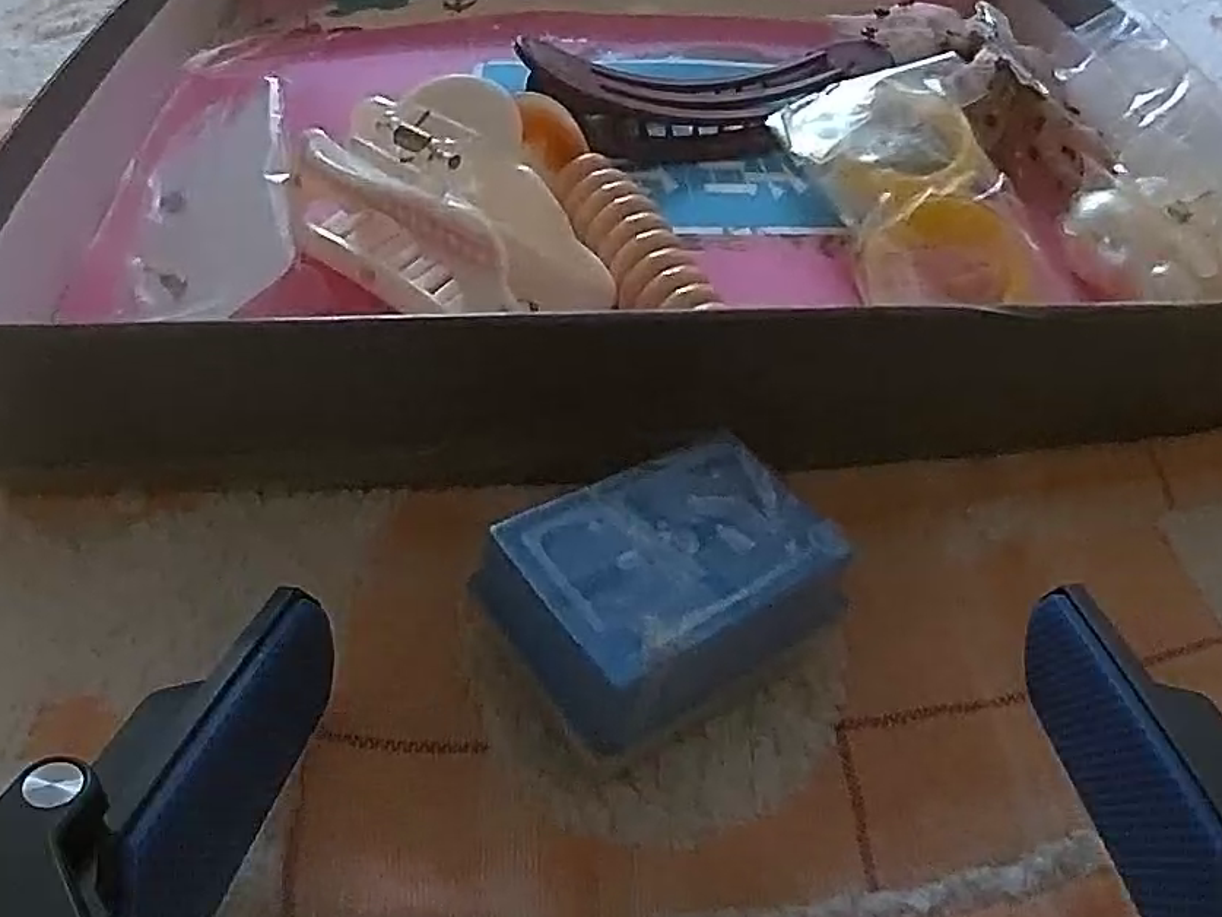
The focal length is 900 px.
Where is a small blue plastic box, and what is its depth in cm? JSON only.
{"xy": [662, 584], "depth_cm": 10.8}
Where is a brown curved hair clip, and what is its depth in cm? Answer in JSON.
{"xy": [705, 94], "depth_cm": 23.0}
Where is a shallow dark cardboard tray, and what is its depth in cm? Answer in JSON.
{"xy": [530, 393], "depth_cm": 13.2}
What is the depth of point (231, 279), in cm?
15.6
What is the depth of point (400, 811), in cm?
10.4
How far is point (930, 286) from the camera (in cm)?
17.8
